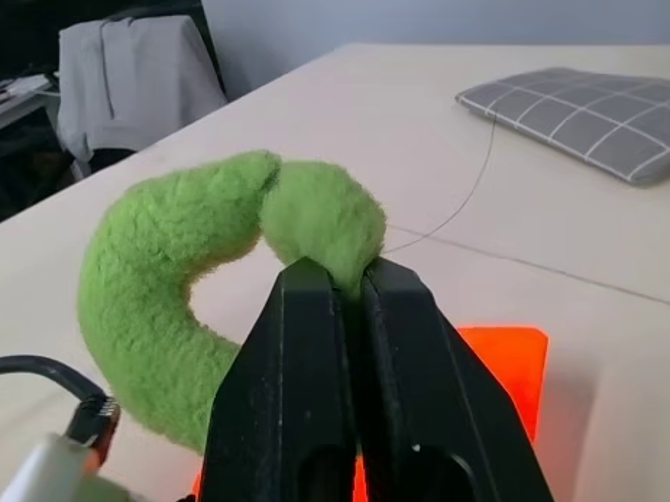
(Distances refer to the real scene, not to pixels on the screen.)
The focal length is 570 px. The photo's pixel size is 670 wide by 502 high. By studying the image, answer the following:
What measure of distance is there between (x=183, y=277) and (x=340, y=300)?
0.036 metres

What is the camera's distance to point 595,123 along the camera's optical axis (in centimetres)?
43.7

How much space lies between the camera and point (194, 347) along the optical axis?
0.099 metres

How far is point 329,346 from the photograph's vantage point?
0.226 feet

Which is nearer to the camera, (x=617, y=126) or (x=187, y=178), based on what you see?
(x=187, y=178)

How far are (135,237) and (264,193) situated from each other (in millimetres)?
26

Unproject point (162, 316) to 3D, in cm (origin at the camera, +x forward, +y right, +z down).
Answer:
(10.1, -3.1, 1.2)

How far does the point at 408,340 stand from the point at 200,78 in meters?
1.315

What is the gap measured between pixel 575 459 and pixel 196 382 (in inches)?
7.80

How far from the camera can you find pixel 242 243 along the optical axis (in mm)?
113

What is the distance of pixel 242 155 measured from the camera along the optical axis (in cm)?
11.2

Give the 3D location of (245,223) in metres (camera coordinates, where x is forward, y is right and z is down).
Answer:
(0.110, -0.018, -0.005)

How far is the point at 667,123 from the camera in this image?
0.416 meters

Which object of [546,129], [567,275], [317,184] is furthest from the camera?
[546,129]

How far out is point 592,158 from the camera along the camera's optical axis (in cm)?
40.9

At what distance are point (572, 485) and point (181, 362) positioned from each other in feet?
0.634

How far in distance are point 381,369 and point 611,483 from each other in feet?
0.671

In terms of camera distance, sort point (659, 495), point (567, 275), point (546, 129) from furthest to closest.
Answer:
point (546, 129) > point (567, 275) > point (659, 495)

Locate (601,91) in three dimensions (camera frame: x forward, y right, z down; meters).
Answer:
(0.481, 0.215, -0.130)

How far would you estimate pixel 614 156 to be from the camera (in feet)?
1.326

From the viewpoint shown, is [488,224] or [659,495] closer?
[659,495]

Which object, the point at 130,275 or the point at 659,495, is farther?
the point at 659,495

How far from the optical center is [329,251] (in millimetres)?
92
